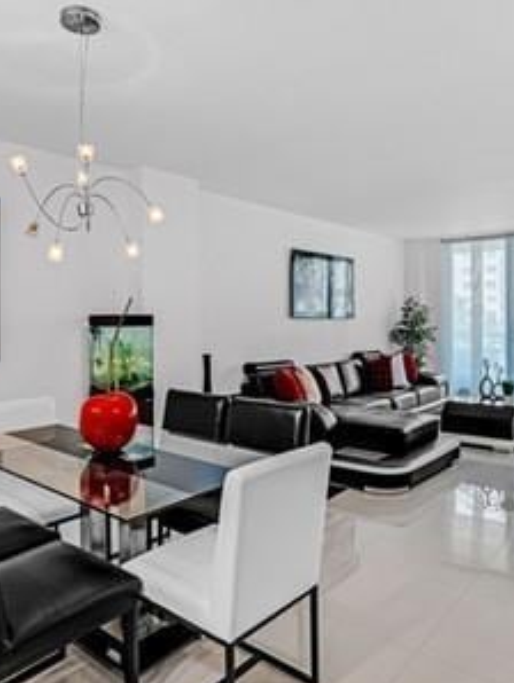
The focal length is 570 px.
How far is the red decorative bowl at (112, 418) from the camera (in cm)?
252.9
